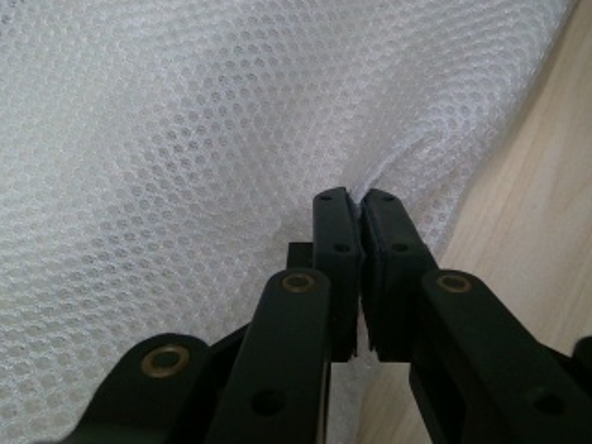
From the camera, how far is the surface at (108, 93)? A rough figure will do.
11 cm
Estimate the camera's range to the surface at (285, 104). A rough figure will do.
11 cm
What's the range from the camera to the white cloth at (147, 174)? A rough figure will do.
11 cm
